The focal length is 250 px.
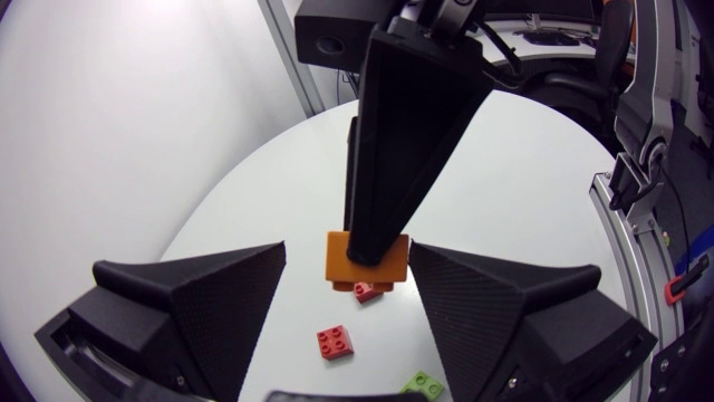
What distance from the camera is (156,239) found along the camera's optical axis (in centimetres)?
50.6

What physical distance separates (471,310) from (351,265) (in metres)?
0.046

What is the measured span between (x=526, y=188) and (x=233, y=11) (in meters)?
1.066

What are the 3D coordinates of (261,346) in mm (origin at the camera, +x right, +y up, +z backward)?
(-107, -211, -263)

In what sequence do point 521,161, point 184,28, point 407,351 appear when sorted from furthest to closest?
1. point 184,28
2. point 521,161
3. point 407,351

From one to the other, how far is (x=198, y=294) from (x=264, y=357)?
0.279 meters

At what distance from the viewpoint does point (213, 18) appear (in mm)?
671

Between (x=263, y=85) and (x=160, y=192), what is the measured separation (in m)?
0.602

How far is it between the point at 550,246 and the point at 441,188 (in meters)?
0.196

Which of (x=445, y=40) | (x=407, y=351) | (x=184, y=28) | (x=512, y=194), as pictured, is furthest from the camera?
(x=184, y=28)

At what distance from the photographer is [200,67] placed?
0.649m

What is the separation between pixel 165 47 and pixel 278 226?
61.8 cm

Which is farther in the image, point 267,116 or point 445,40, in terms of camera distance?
point 267,116

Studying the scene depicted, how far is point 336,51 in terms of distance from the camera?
137mm

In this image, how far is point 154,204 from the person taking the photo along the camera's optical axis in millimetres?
511

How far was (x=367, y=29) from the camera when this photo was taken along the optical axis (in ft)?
0.378

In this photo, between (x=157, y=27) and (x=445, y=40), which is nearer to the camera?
(x=445, y=40)

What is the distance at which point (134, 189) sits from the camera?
0.457 metres

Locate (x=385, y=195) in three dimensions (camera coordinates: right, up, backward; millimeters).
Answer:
(14, -5, -86)

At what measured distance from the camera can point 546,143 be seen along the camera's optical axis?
1.190 feet

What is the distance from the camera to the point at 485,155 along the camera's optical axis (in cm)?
40.3

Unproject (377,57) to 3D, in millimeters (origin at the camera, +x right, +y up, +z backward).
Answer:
(11, 42, -78)
